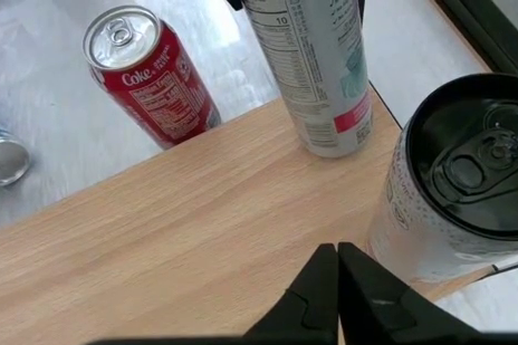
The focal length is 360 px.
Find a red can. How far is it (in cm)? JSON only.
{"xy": [142, 67], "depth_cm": 23.4}
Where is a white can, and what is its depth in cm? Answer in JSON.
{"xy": [495, 173], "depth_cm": 11.1}
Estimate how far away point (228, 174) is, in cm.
28.4
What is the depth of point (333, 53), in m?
0.179
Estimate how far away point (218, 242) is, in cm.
26.8
